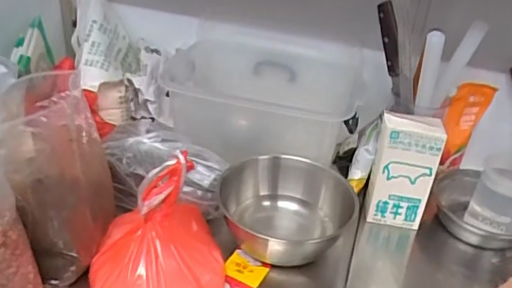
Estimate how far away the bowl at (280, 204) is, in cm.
81.6
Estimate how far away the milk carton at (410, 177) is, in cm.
86.0
